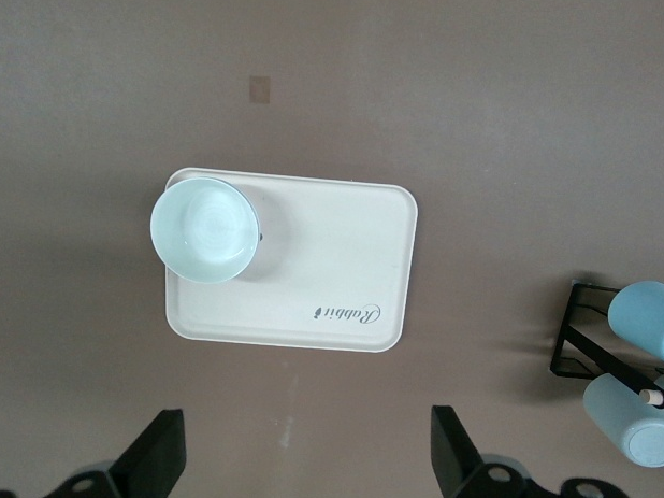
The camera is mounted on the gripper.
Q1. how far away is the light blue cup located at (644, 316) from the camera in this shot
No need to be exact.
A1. About 42cm.

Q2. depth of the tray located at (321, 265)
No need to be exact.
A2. About 53cm.

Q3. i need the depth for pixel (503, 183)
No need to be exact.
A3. About 51cm.

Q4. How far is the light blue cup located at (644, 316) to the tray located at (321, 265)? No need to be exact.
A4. About 36cm.

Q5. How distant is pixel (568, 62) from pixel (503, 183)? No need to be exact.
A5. About 15cm.

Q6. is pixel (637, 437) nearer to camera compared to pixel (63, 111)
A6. Yes.

